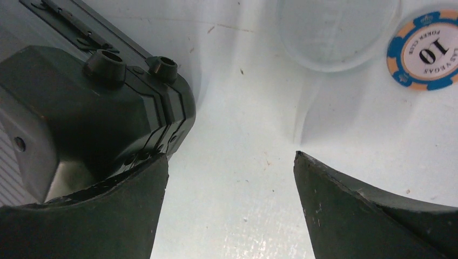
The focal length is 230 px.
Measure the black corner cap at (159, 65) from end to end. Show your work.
Real span: about 2.4 cm
Endpoints: (147, 57), (177, 77)
Span in the image = sqrt((177 - 147)^2 + (77 - 57)^2) = 36 px
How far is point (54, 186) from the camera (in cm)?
9.9
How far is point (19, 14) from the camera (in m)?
0.116
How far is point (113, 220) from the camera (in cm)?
8.0
